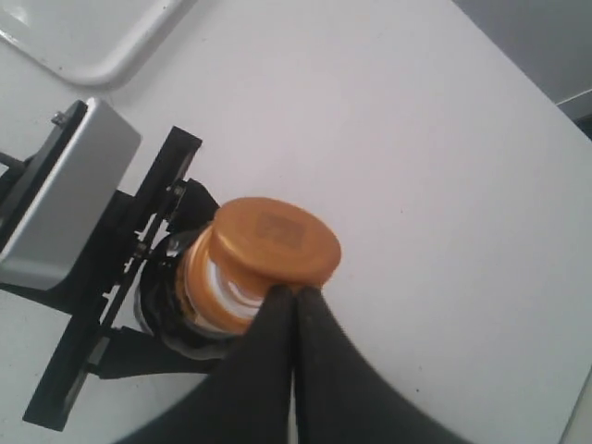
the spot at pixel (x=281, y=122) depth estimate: 40.7 cm
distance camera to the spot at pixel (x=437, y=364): 40.7 cm
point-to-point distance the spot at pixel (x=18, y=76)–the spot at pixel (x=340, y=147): 26.7 cm
